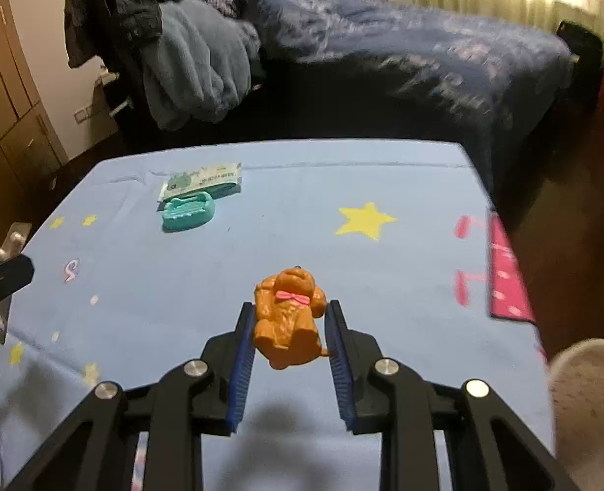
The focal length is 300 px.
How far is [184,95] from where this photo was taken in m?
0.608

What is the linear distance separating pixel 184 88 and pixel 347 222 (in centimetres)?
57.2

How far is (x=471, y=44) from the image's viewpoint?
46.8 centimetres

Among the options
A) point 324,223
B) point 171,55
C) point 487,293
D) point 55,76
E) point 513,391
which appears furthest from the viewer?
point 55,76

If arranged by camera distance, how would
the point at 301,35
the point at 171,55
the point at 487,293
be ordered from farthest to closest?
1. the point at 301,35
2. the point at 171,55
3. the point at 487,293

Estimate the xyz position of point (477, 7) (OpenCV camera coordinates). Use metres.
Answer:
(1.725, -2.257, 1.855)

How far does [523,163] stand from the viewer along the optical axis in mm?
1089

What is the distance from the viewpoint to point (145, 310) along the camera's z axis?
215 millimetres

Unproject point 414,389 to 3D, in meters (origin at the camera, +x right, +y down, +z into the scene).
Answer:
(0.029, 0.036, 0.067)

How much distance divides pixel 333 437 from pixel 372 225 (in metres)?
0.168

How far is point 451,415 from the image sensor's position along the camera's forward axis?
6.1 centimetres

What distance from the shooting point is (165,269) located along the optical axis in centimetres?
24.2

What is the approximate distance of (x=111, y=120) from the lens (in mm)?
1676

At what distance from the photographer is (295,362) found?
0.358 ft

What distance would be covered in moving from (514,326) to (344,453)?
0.138m

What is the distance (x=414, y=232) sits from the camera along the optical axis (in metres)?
0.239

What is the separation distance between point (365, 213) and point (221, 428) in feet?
0.739

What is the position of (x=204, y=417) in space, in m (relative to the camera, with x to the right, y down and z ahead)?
(-0.023, 0.041, 0.061)

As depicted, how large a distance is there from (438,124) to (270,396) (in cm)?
51.0

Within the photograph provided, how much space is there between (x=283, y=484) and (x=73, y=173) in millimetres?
2241

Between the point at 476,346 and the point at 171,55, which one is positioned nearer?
the point at 476,346

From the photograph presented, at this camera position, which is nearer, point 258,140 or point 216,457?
point 216,457

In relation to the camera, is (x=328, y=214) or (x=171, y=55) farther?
(x=171, y=55)
